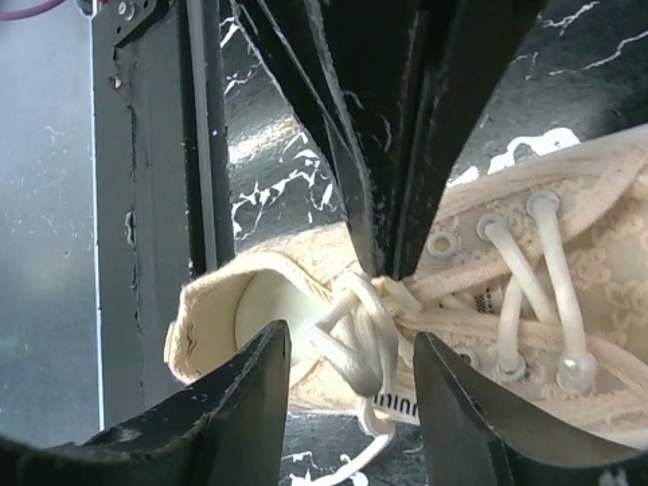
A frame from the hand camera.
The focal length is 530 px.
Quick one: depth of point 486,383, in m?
Approx. 0.099m.
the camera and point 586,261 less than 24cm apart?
Yes.
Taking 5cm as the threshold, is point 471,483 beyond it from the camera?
Yes.
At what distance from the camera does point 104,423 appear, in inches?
Approx. 15.8in.
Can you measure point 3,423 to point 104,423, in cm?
Approx. 21.7cm.
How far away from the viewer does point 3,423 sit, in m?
Approx. 0.539m.
